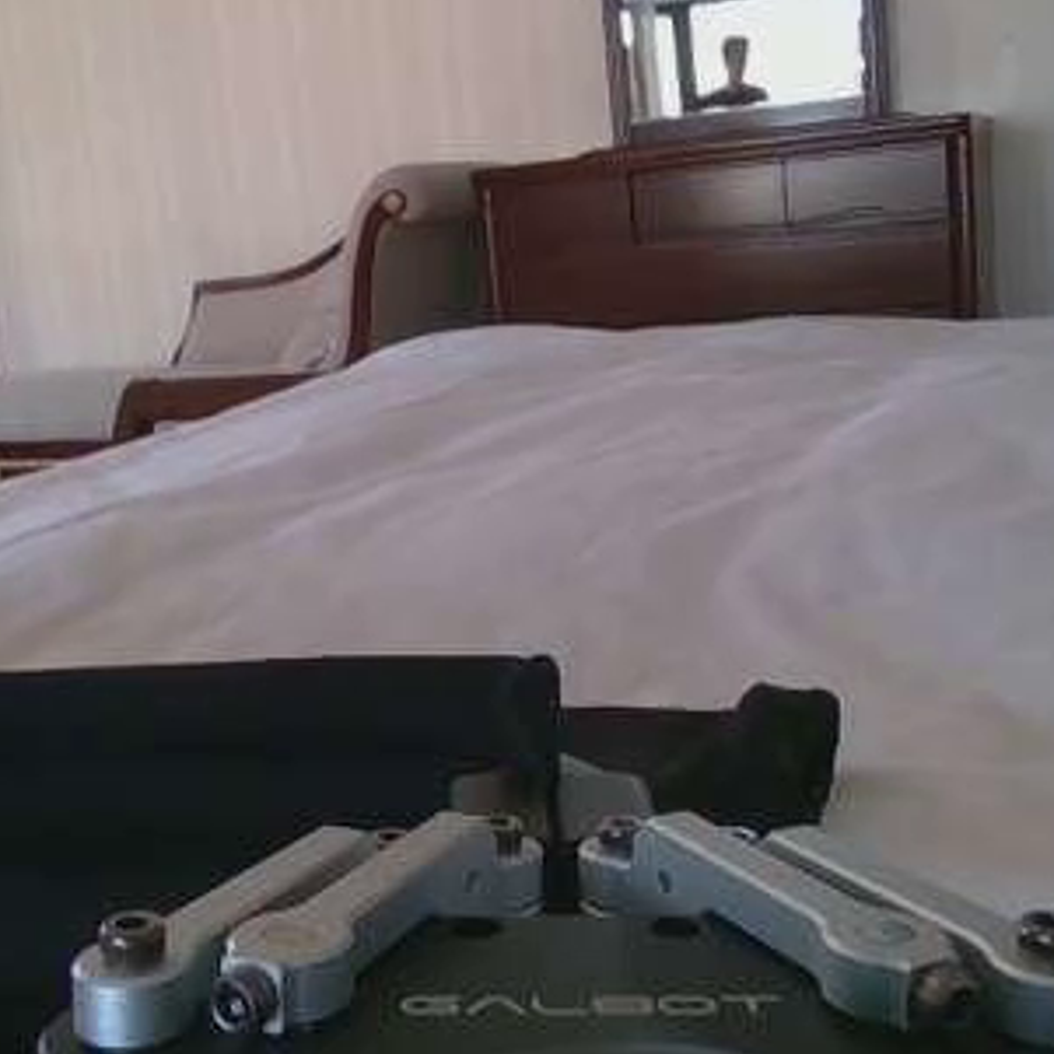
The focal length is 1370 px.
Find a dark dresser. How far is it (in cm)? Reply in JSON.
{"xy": [845, 218], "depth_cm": 301.0}
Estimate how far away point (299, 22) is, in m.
3.99
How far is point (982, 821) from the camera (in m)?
0.39
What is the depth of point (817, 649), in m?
0.54
